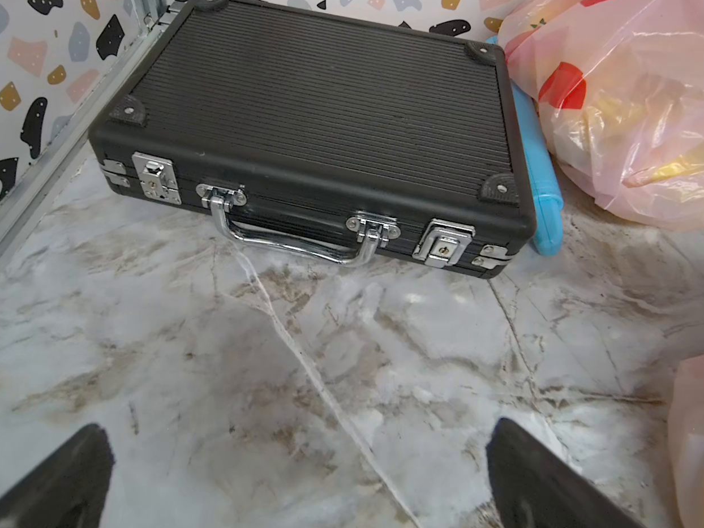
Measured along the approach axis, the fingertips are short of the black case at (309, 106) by 21.5 cm.
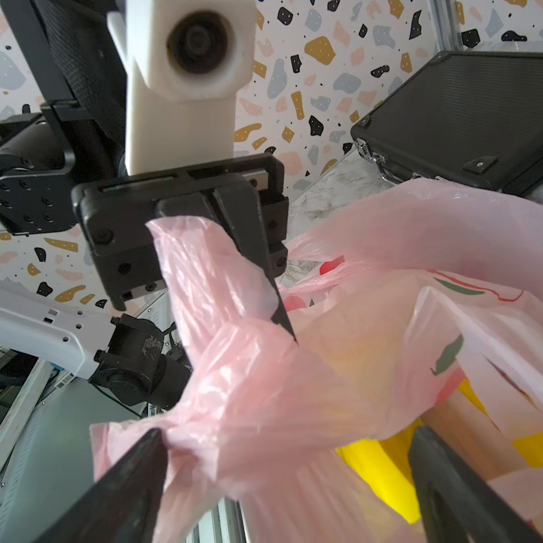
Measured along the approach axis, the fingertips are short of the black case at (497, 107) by 35.5 cm.
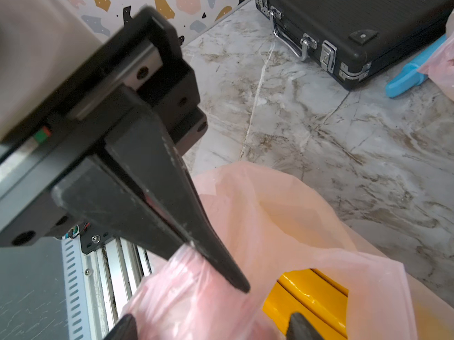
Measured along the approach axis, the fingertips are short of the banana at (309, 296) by 11.0 cm.
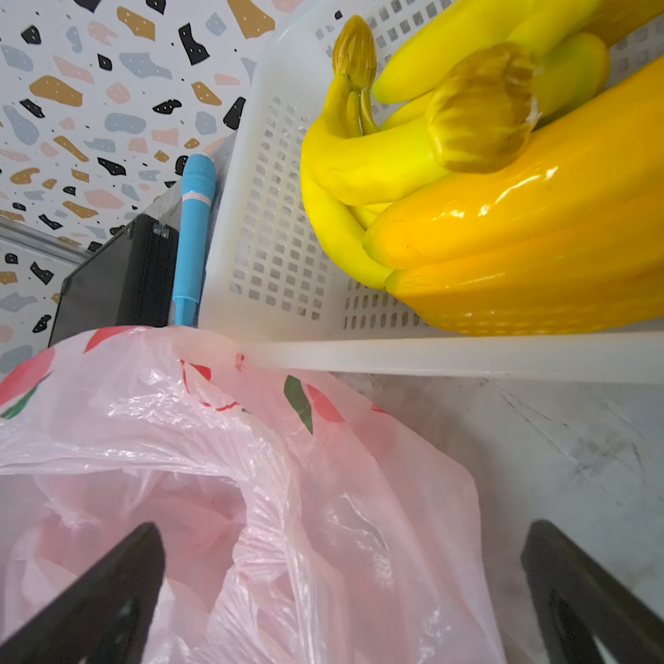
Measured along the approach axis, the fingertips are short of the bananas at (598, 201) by 8.4 cm.
